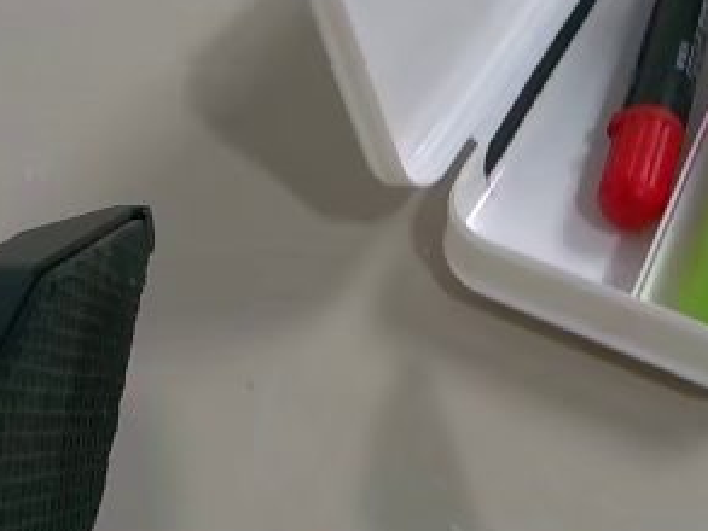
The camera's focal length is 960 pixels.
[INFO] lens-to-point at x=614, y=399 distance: 210 mm
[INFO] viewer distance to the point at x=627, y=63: 269 mm
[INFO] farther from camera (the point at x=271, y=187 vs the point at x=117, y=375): The point at x=271, y=187
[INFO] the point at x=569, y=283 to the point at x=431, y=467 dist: 49 mm
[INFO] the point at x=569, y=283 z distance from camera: 205 mm
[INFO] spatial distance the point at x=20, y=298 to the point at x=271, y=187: 178 mm
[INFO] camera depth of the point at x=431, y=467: 204 mm
